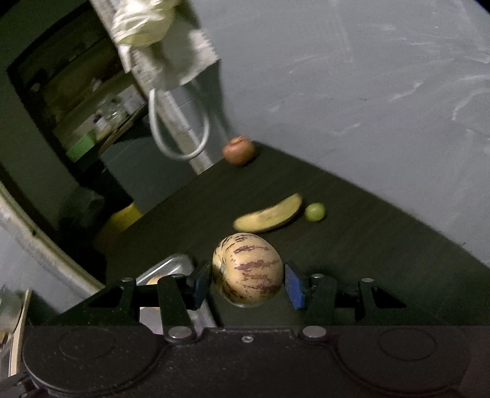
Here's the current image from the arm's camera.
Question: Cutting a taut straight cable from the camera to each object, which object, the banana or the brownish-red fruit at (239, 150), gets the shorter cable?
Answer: the banana

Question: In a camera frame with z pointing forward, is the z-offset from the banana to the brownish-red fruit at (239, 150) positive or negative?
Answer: positive

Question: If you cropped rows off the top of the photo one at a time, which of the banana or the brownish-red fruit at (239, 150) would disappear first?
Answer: the brownish-red fruit

